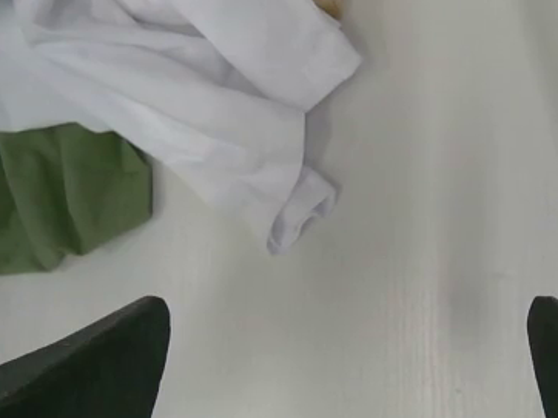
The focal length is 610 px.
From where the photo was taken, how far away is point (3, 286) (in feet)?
1.59

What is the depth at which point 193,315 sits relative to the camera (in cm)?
41.6

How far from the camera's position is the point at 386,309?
1.191 feet

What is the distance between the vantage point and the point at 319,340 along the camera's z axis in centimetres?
37.8

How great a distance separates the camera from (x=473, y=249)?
345 mm

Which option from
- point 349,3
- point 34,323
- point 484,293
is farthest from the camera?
point 34,323

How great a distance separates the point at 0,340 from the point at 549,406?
17.53 inches

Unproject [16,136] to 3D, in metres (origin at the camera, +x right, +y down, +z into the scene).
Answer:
(-0.179, -0.050, 0.444)

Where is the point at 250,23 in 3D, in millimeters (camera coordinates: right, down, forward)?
(-16, -110, 368)

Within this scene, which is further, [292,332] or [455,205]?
[292,332]

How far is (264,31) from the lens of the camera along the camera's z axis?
0.37m

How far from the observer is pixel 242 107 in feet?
1.20

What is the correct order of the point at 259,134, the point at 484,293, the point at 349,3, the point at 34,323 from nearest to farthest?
1. the point at 484,293
2. the point at 259,134
3. the point at 349,3
4. the point at 34,323

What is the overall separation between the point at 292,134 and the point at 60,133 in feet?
0.55

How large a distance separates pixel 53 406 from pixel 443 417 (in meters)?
0.29

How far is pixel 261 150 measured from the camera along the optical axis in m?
0.37

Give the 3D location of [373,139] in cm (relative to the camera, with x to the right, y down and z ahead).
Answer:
(6.0, -4.4, 37.7)

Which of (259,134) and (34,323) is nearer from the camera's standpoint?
(259,134)

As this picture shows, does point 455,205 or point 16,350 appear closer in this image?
point 455,205

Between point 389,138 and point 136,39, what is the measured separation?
16.4 cm

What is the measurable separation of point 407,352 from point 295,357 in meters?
0.07

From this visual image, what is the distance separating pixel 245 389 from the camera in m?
0.40

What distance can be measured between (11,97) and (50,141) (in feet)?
0.13
